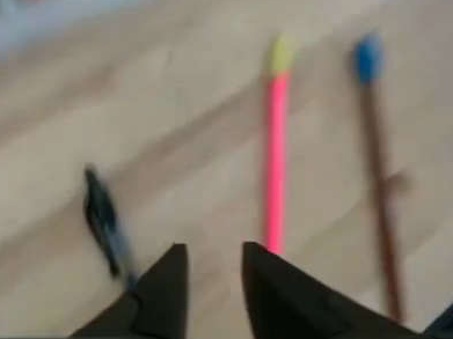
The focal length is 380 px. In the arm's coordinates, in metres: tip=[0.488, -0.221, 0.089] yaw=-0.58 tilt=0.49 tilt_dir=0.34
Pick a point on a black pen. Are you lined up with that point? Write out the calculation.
Black pen: at (103, 222)
Where the gripper would land: (147, 233)
Gap right in the picture ≈ -0.023 m
Gap up in the picture ≈ 0.005 m
Picture right, in the arm's axes = (cos(yaw), sin(yaw)) = (cos(-0.58), sin(-0.58)) = (0.836, -0.548)
Picture up, in the arm's axes = (-sin(yaw), cos(yaw)) = (0.548, 0.836)
Move = gap right × picture right + gap up × picture up = -0.023 × (0.836, -0.548) + 0.005 × (0.548, 0.836) = (-0.016, 0.017) m
New position = tip + move = (0.488, -0.221) + (-0.016, 0.017) = (0.472, -0.204) m
Distance to move = √((-0.016)² + 0.017²) = 0.023 m
Lined up (within 0.02 m)? 0.023 ≥ 0.02, so no
